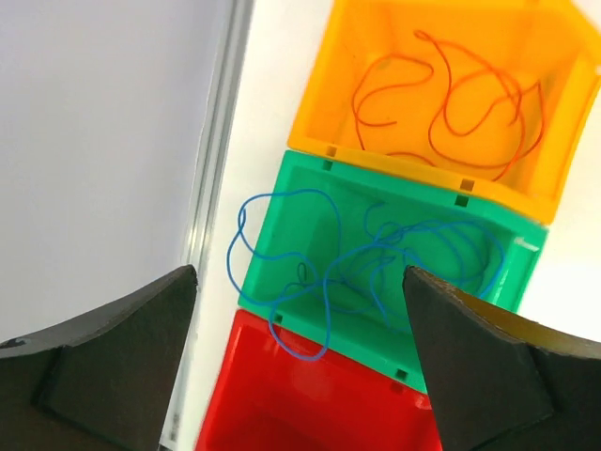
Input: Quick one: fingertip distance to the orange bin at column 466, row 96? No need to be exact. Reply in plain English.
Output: From the fingertips, the distance to the orange bin at column 466, row 96 comes to 9 inches.
